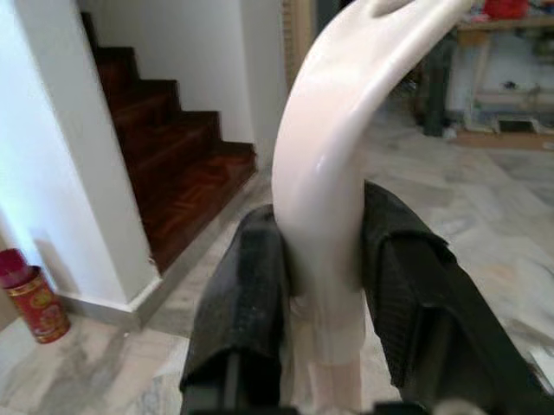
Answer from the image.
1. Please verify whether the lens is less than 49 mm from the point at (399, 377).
Nope
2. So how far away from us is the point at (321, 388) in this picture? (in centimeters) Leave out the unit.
9.8
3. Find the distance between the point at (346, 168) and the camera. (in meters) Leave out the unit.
0.065
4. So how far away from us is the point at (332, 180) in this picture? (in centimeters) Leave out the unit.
6.5
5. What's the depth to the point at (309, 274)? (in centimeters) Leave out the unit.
7.8
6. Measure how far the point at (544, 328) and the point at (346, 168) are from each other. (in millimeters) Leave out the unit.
1211
